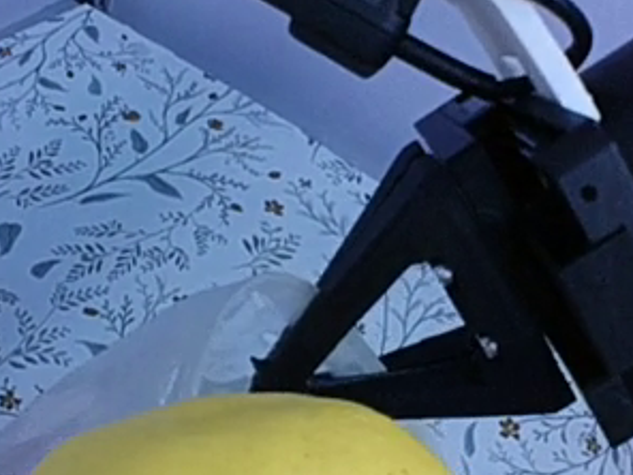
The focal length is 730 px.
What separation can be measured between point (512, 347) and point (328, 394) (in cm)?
4.9

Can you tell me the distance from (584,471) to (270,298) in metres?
0.41

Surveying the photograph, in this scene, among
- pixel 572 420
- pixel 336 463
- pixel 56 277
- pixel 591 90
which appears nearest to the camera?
pixel 336 463

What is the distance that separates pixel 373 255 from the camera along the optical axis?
163 mm

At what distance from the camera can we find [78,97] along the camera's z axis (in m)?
0.60

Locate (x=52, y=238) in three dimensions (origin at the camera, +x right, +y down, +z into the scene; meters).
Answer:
(-0.185, -0.001, 0.490)

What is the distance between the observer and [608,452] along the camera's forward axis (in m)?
0.52

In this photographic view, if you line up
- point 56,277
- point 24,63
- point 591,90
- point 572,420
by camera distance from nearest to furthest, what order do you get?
point 591,90 → point 56,277 → point 572,420 → point 24,63

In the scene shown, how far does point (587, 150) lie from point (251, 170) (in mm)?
494

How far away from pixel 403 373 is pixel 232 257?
14.13 inches

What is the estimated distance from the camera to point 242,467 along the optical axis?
7.9 cm

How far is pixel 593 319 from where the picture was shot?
0.423 feet

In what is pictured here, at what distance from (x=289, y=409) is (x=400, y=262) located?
74 millimetres

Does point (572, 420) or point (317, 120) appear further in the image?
point (317, 120)

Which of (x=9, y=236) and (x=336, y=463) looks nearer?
(x=336, y=463)

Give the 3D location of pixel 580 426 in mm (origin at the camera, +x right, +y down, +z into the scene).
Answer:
(206, 141, 525)

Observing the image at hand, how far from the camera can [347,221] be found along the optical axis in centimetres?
59.7

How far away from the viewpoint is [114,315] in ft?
1.52

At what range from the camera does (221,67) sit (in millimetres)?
729

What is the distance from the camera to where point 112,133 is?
1.918 feet

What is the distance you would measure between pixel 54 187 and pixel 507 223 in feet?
1.45

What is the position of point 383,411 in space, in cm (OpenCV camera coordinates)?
(1.7, 4.4, 18.1)

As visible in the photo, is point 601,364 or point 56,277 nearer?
point 601,364
